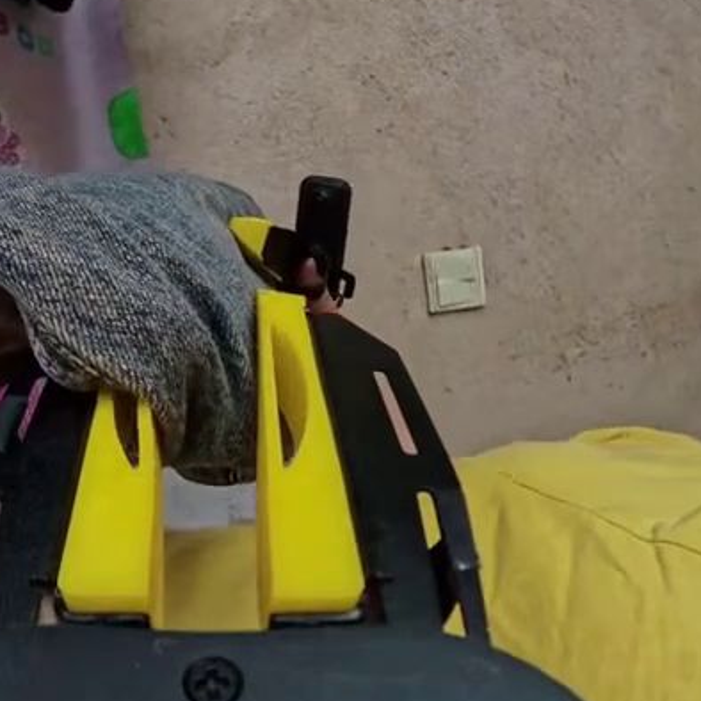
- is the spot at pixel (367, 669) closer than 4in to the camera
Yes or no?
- Yes
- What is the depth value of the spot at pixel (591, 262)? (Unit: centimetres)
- About 90cm
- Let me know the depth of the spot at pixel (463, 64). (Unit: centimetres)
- About 80cm
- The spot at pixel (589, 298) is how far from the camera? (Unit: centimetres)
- About 91cm
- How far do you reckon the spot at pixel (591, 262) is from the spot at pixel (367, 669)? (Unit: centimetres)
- About 98cm
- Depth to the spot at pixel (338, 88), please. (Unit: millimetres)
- About 806mm
